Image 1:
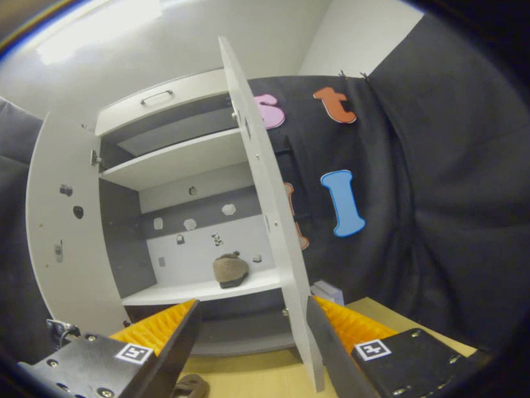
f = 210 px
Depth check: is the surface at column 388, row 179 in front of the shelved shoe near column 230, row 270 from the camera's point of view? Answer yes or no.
No
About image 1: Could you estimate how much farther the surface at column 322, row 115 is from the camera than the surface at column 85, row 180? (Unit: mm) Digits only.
512
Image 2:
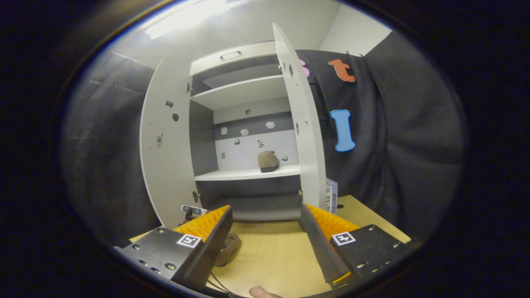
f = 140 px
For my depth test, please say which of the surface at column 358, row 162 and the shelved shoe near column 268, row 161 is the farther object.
surface at column 358, row 162
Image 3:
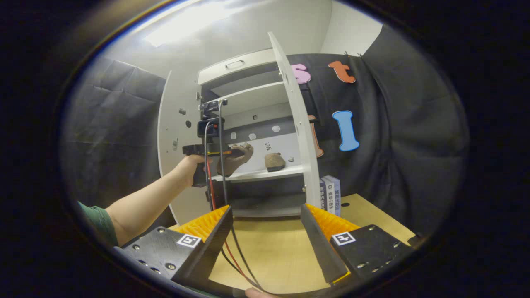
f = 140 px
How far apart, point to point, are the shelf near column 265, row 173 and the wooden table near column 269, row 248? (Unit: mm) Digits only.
389
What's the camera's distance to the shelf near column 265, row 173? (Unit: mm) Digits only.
568
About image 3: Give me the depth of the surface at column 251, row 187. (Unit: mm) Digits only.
814
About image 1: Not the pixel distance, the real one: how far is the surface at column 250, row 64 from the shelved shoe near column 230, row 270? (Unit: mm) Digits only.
2308
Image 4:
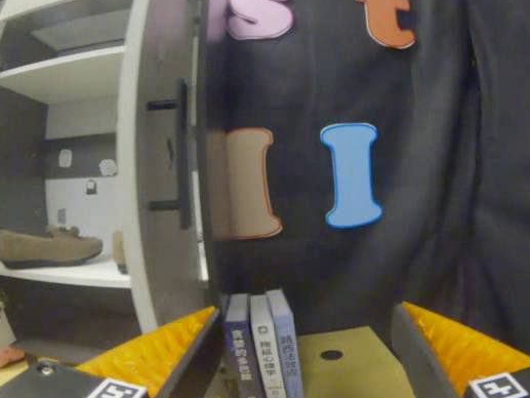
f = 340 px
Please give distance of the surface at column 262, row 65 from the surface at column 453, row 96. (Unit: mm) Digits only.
582
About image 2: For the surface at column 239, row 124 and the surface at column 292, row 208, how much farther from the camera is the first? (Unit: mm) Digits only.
262
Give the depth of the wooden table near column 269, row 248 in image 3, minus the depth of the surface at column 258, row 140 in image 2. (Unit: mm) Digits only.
-348
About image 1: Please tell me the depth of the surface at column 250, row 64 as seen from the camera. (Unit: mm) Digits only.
1799
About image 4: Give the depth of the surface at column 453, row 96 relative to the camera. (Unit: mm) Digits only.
826
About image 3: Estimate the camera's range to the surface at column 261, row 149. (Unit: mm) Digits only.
835
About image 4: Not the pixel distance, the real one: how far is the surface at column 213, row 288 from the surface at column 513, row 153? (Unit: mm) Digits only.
862
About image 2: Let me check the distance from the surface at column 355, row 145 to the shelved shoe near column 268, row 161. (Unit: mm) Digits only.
666
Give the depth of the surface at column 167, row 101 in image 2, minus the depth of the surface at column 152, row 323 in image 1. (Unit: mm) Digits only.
290
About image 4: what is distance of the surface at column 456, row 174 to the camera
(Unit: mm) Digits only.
868
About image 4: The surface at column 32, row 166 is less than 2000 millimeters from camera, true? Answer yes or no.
Yes
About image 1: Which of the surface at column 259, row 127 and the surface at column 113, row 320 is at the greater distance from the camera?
surface at column 113, row 320
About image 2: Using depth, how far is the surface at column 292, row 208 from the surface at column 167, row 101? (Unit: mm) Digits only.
723
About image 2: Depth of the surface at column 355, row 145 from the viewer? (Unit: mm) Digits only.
773
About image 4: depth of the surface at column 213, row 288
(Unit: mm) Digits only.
514
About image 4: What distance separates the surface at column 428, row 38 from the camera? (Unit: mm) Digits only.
829
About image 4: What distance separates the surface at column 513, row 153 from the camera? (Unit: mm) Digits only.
725
